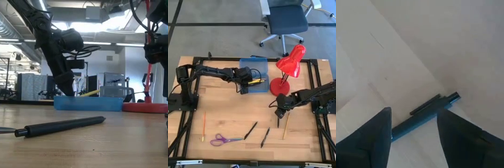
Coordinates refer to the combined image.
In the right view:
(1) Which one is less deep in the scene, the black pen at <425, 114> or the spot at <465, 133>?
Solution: the spot at <465, 133>
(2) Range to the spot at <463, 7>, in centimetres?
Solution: 14.0 centimetres, roughly.
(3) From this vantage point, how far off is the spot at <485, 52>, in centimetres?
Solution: I'd say 14.0 centimetres.
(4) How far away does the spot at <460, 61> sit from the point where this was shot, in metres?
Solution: The camera is 0.143 metres from the spot at <460, 61>.
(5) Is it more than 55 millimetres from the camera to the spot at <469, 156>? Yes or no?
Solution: yes
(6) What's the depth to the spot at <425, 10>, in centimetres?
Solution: I'd estimate 14.5 centimetres.
